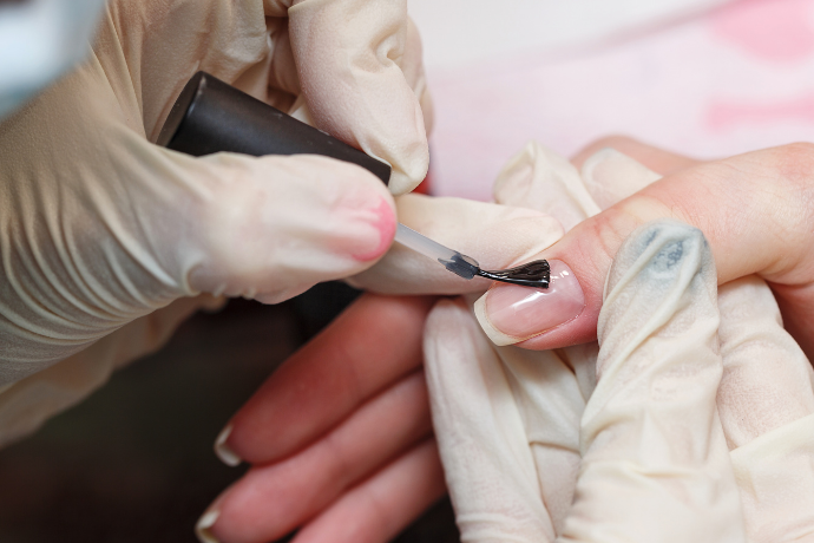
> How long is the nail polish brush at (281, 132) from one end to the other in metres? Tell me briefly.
0.062 m end to end.
